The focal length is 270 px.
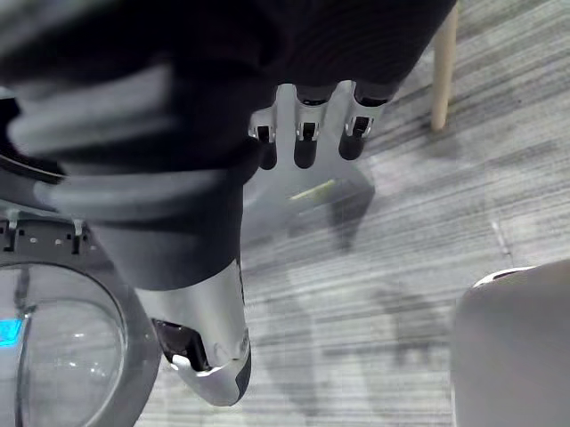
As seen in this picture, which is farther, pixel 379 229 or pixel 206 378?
pixel 379 229

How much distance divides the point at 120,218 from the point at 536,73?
2.431ft

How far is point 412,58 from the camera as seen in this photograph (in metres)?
0.078

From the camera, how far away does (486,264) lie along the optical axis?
49.9cm

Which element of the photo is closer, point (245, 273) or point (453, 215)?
point (453, 215)

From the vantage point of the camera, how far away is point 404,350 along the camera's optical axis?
55.0cm

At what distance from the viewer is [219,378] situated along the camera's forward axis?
10.2 cm

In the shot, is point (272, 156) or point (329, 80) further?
point (272, 156)

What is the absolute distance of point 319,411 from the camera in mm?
621

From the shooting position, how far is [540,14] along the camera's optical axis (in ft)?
1.652

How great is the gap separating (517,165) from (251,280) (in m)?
0.652

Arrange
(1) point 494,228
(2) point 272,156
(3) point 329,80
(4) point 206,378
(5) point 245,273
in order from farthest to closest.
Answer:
(5) point 245,273 → (1) point 494,228 → (2) point 272,156 → (4) point 206,378 → (3) point 329,80

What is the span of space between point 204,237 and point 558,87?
716mm

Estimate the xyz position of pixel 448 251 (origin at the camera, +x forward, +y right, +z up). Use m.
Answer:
(0.534, 0.340, -0.057)

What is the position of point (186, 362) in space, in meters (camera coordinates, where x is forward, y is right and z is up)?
(0.098, -0.033, -0.051)

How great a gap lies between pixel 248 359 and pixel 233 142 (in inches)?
3.53

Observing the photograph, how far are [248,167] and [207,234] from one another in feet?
0.071

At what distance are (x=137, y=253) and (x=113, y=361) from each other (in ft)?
1.606

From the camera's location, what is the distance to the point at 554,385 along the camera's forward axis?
0.092m

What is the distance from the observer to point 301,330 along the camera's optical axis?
67.3 centimetres

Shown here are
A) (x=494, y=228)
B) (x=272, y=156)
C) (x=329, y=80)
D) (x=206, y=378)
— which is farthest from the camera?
(x=494, y=228)

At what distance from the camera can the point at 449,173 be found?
21.75 inches

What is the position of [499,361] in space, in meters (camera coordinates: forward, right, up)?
(0.124, 0.104, -0.065)
